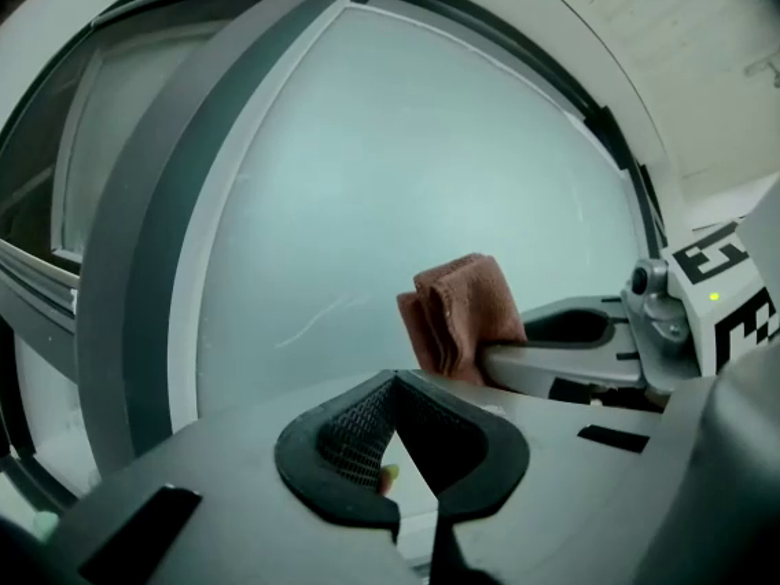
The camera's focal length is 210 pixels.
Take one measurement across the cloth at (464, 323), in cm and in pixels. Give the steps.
Physical size ≈ 7.6 cm
Endpoints: (410, 344), (516, 304)
Size in the image = √((516 − 410)² + (344 − 304)²) = 113 px
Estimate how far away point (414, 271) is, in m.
0.29
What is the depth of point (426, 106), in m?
0.34
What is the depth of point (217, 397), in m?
0.19
